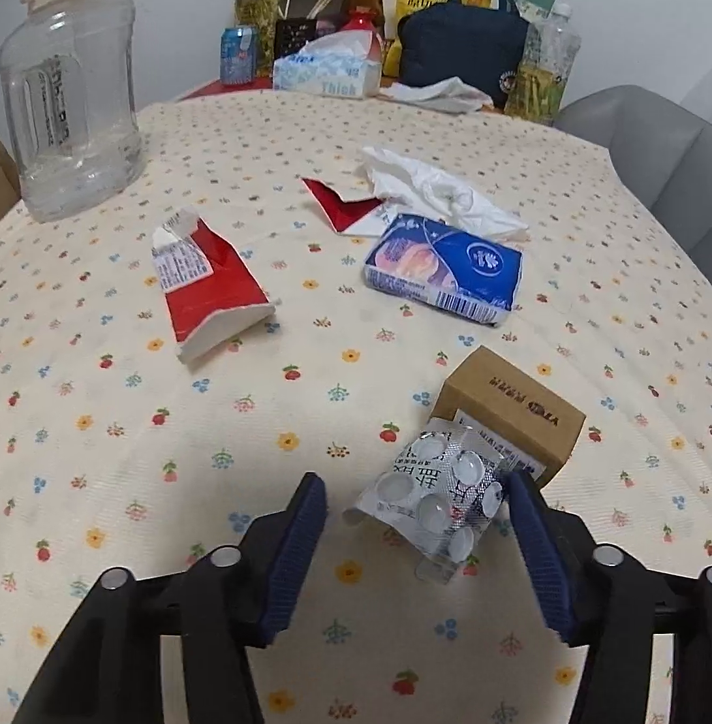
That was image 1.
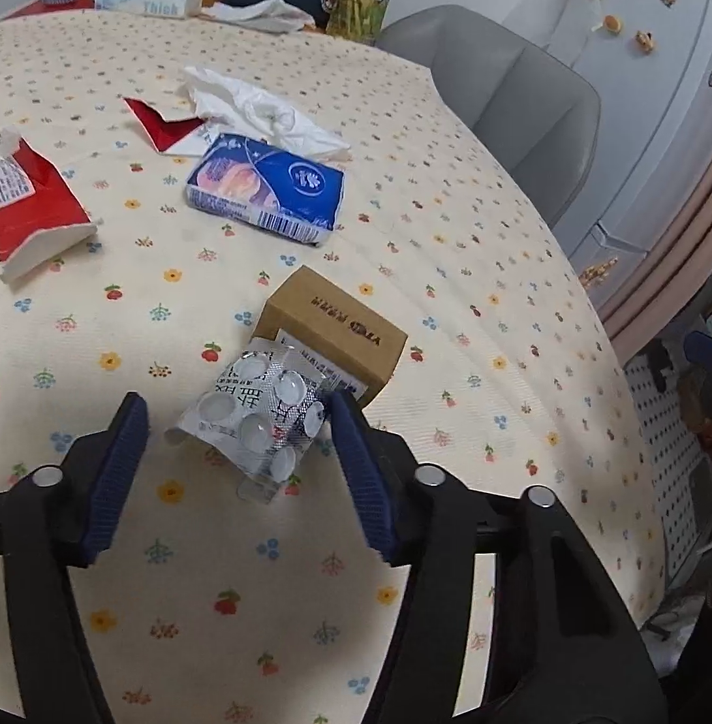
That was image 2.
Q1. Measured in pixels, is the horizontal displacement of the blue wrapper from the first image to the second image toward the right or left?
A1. Left.

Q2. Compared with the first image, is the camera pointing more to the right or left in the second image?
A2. Right.

